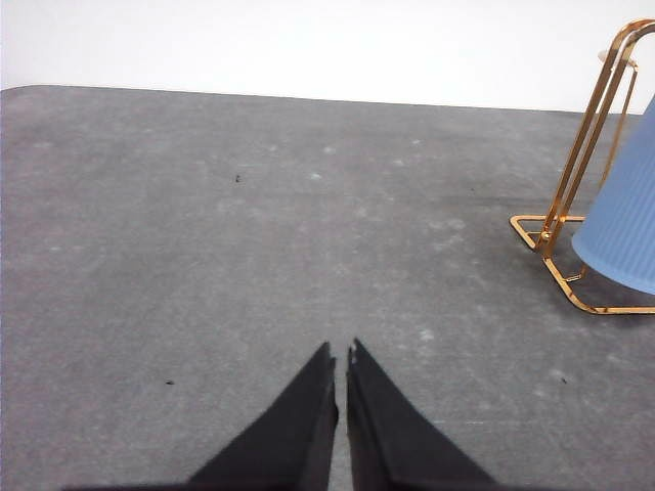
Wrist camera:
[request] Estimate how far from the lens the cup at (626, 230) is. Report lengths in cm.
[reply] 27.5 centimetres
[request] How far off is point (52, 231) from whoever took this picture, in cm?
[reply] 35.4 centimetres
[request] How far from the camera would you say point (249, 35) is, in cm?
[reply] 64.1 centimetres
[request] Is point (187, 129) in front of point (349, 335), as seen from the camera?
[reply] no
[request] Checking: how far is point (232, 346) from my camera right now, in cm?
[reply] 27.1 centimetres
[request] Is point (398, 453) further away from the camera than point (219, 447)?
[reply] no
[request] how far apart point (187, 129) and the cup at (626, 230)
Report lengths in cm.
[reply] 46.6 centimetres
